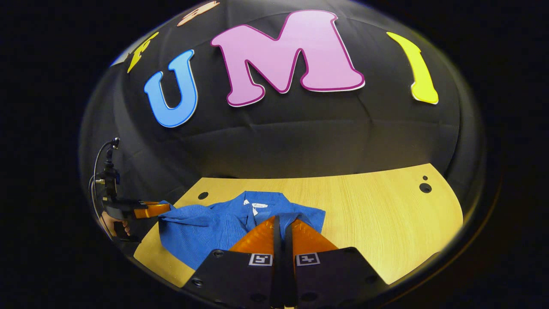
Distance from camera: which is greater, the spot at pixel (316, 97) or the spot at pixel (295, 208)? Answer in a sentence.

From the camera's viewpoint, the farther of the spot at pixel (316, 97) and the spot at pixel (295, 208) is the spot at pixel (295, 208).

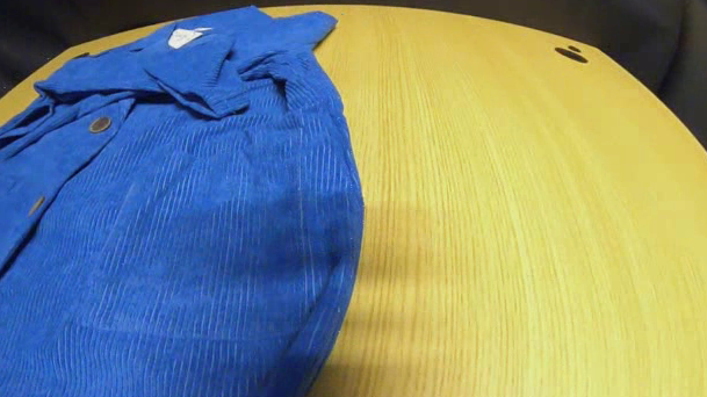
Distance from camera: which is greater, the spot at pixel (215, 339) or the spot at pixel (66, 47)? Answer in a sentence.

From the camera's viewpoint, the farther of the spot at pixel (215, 339) and the spot at pixel (66, 47) is the spot at pixel (66, 47).

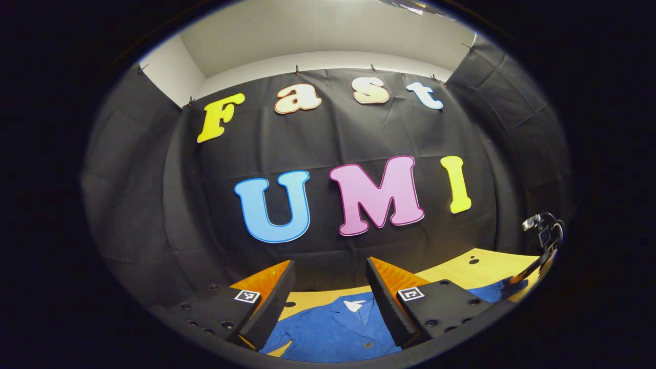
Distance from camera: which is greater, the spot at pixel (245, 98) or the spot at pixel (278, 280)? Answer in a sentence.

From the camera's viewpoint, the farther of the spot at pixel (245, 98) and the spot at pixel (278, 280) is the spot at pixel (245, 98).

